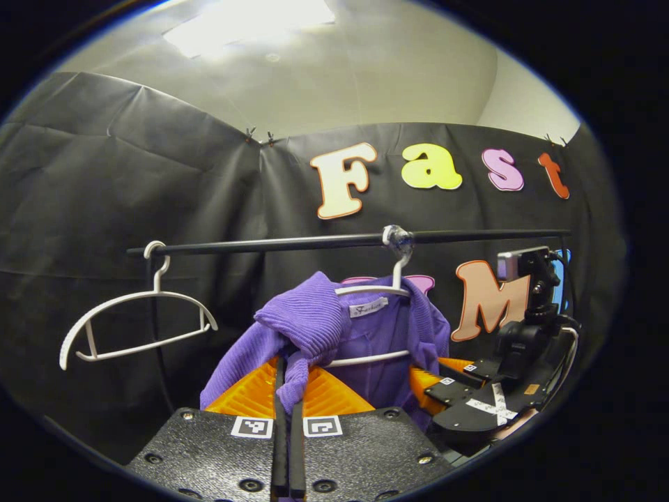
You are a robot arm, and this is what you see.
(1) In this picture, how far from the camera is the surface at (x=460, y=330), in mm?
Solution: Looks like 564 mm.
(2) Please determine whether the surface at (x=228, y=324) is closer to the camera than the surface at (x=293, y=198). Yes or no?
Solution: yes
(3) Tell me the distance from the camera to the surface at (x=223, y=264). (Unit: mm)
Solution: It's about 608 mm away.
(4) Given 450 mm, is the surface at (x=208, y=163) nearer the camera than that? Yes or no?
Solution: no
